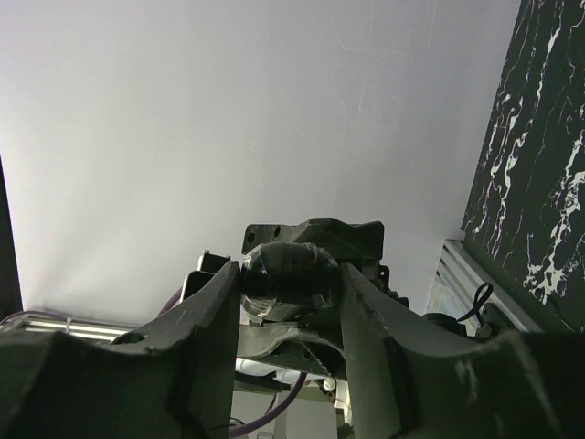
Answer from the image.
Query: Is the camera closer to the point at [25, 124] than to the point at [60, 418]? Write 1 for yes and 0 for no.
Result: 0
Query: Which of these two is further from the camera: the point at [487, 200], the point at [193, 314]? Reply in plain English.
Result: I'd go with the point at [487, 200].
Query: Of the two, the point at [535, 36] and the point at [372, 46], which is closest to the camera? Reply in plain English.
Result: The point at [535, 36] is closest.
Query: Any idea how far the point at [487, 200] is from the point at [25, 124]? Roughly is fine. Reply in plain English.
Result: Around 841 mm.
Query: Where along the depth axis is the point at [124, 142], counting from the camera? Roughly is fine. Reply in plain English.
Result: The point at [124, 142] sits about 676 mm away.
